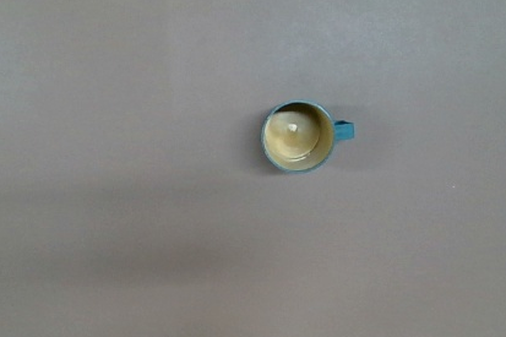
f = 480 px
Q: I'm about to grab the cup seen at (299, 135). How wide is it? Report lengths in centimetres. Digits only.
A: 9.3
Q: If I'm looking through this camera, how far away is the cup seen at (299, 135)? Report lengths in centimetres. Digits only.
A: 61.0
